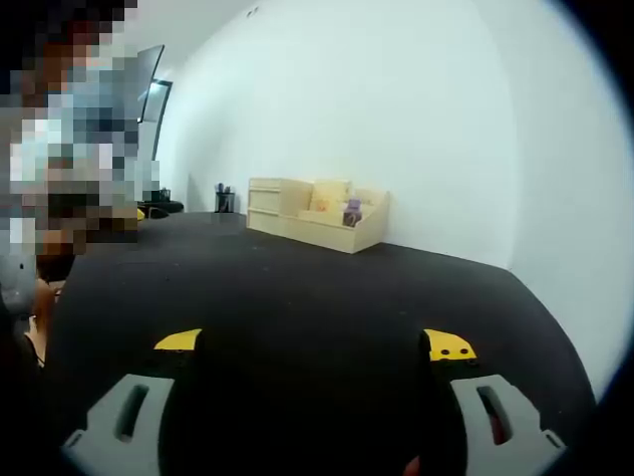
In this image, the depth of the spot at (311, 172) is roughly 28.1 in.
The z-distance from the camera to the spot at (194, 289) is 7.6 in.
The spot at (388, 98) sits 20.7 in from the camera.
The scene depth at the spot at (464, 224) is 18.2 in.
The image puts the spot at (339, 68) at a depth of 23.3 in.
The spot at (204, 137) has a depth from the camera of 44.2 in.
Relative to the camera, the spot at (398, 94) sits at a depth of 19.9 in.
